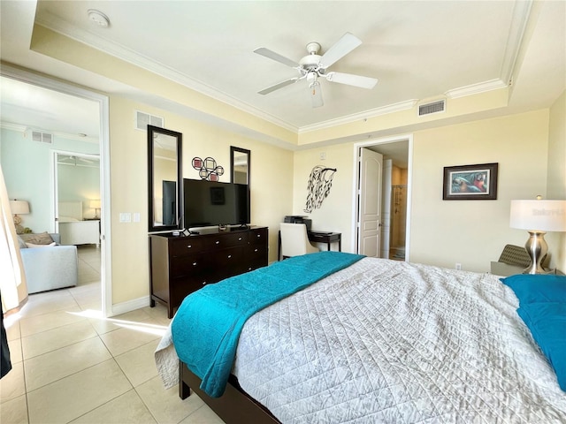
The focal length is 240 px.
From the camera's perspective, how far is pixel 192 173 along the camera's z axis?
3.36m

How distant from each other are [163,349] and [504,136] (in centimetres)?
433

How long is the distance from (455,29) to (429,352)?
2452mm

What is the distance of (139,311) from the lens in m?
2.83

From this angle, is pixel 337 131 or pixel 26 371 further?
pixel 337 131

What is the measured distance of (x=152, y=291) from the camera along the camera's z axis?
2.96 m

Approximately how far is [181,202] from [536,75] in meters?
3.88

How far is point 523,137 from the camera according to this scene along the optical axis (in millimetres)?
2963

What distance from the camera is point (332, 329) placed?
3.62 ft

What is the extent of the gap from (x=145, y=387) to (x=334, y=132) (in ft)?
13.2

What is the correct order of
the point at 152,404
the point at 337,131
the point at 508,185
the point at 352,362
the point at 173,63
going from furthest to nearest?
the point at 337,131, the point at 508,185, the point at 173,63, the point at 152,404, the point at 352,362

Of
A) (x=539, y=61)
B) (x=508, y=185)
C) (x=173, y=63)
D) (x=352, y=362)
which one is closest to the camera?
(x=352, y=362)

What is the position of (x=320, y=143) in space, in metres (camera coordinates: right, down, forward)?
(0.70, -1.28, 4.48)

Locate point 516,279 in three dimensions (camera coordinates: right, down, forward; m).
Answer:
(1.55, 0.45, 1.60)

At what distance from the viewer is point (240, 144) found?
13.1 ft

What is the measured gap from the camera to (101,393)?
1.63 meters

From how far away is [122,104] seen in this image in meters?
2.70

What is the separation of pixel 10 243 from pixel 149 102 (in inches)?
78.1

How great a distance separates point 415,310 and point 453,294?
436 mm

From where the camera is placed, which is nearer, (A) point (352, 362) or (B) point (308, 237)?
(A) point (352, 362)

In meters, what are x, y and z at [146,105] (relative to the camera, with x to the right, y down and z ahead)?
(-1.63, -1.27, 2.87)

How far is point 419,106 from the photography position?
3.30 m

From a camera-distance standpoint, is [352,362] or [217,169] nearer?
[352,362]
